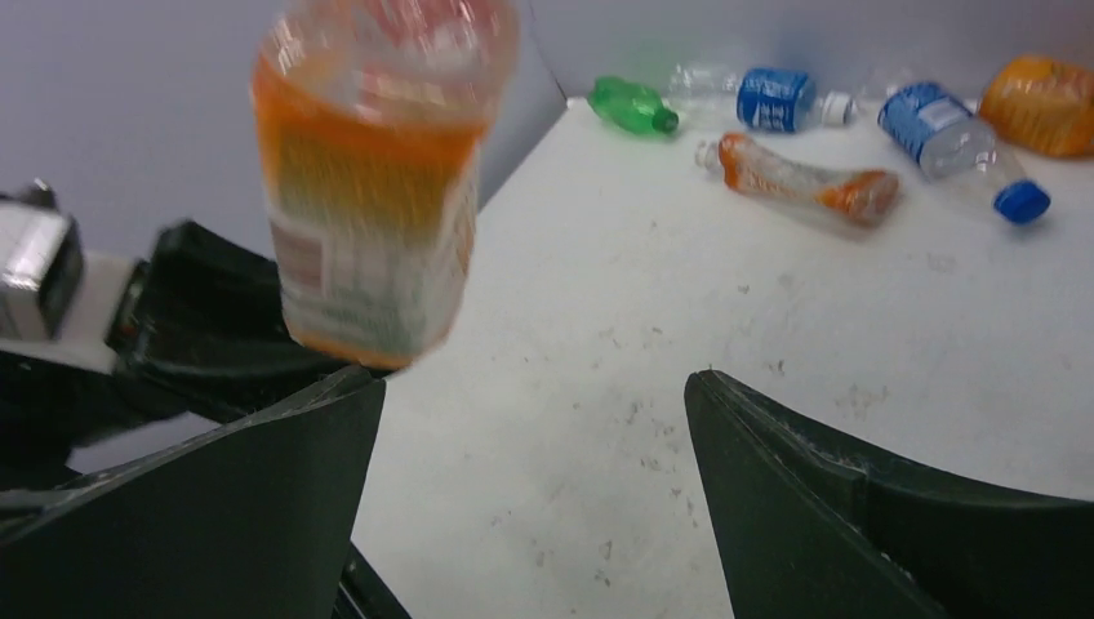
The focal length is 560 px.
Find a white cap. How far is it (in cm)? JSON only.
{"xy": [837, 103], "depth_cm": 59.7}
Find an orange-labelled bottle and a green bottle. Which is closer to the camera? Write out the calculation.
Orange-labelled bottle: at (381, 71), depth ~ 15.3 cm
Green bottle: at (625, 102), depth ~ 75.7 cm
Comparison: 15.3 < 75.7
Closer: orange-labelled bottle
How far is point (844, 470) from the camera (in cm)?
7.9
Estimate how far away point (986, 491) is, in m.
0.067
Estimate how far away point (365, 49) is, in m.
0.157
